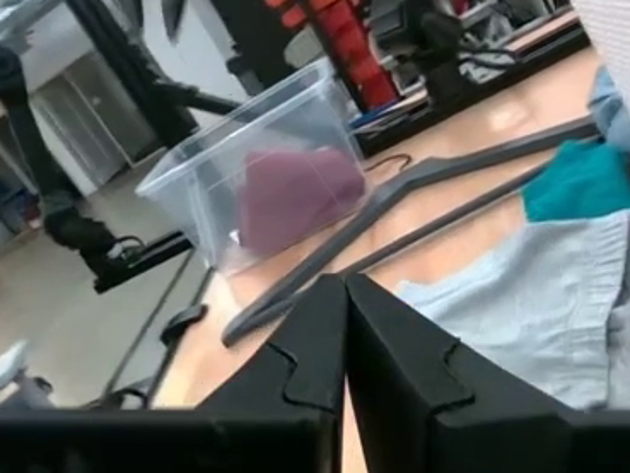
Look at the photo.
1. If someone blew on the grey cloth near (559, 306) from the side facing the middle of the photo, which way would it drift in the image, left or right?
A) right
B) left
A) right
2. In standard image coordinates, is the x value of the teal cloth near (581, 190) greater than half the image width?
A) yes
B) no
A) yes
